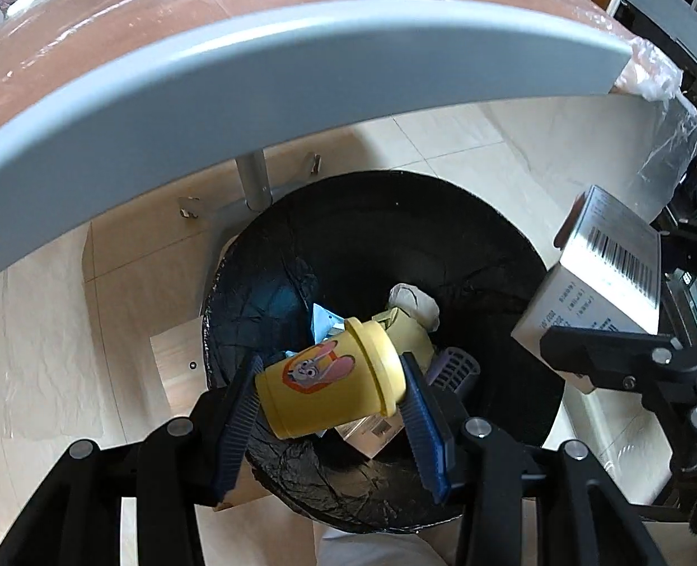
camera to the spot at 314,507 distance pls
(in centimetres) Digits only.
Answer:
15.4
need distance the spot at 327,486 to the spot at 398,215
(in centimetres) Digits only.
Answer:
20.5
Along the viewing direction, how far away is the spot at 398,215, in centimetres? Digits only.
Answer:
26.5
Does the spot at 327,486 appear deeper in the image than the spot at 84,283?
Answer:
no
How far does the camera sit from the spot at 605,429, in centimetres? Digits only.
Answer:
84.3
